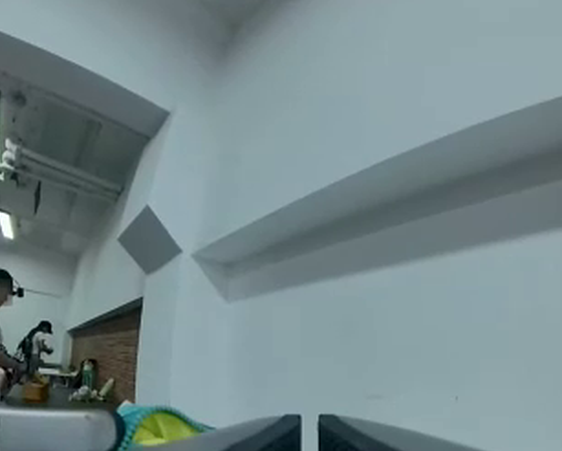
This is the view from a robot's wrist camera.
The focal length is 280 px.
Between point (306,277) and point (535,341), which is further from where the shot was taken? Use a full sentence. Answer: Looking at point (535,341) and point (306,277), the one further back is point (306,277).
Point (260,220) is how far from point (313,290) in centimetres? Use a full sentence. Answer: The vector from point (313,290) to point (260,220) has a length of 23.5 centimeters.
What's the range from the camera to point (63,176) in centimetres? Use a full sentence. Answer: Point (63,176) lies at roughly 271.3 centimeters from the camera.
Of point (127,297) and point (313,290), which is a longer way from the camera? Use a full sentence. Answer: Between point (127,297) and point (313,290), the object deeper in the scene is point (127,297).
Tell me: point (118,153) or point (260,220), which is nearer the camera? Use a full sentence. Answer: Of point (118,153) and point (260,220), the shallower in depth is point (260,220).
